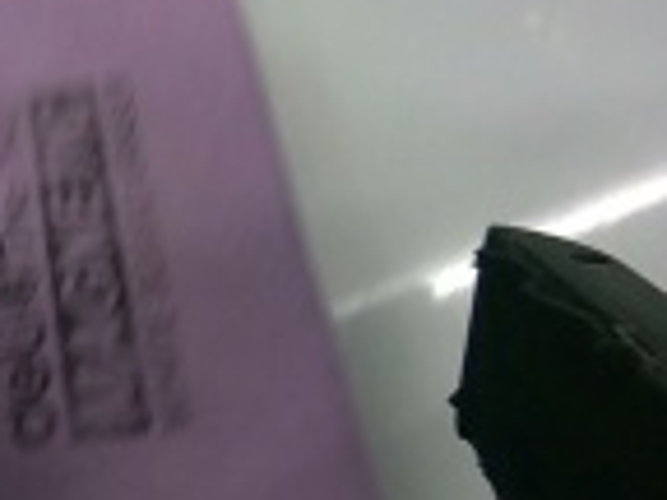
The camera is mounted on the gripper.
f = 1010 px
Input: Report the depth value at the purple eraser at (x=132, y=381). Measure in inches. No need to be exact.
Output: 3 inches
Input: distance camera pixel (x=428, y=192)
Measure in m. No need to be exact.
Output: 0.15 metres
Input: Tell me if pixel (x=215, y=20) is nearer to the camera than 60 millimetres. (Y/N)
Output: N
